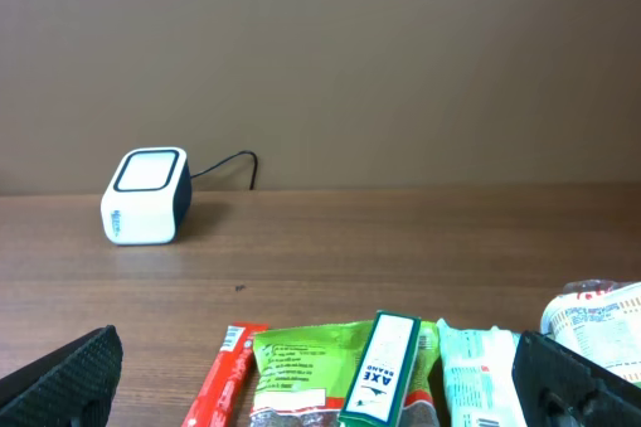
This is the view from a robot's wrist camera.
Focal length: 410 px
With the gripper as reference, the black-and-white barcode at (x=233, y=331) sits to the left.
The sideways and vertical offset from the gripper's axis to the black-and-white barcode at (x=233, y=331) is 7.4 centimetres left and 17.9 centimetres down.
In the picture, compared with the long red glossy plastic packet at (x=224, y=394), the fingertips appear higher.
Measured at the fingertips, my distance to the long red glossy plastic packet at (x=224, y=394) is 23.2 centimetres.
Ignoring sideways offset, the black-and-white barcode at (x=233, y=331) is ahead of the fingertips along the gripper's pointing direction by 20.0 centimetres.
